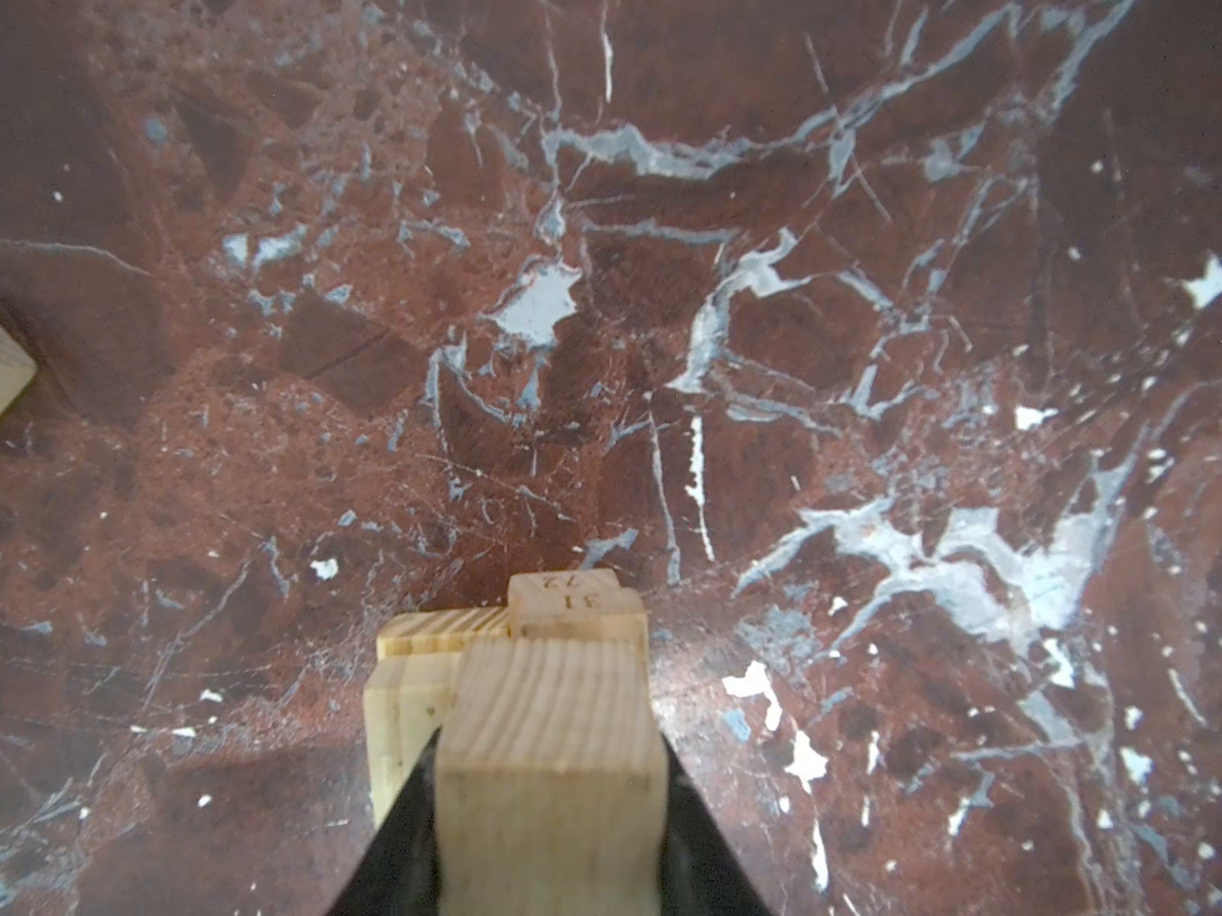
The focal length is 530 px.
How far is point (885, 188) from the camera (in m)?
0.123
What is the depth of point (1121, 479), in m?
0.128
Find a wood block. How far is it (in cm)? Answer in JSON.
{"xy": [552, 773], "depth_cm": 6.8}
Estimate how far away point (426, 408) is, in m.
0.127
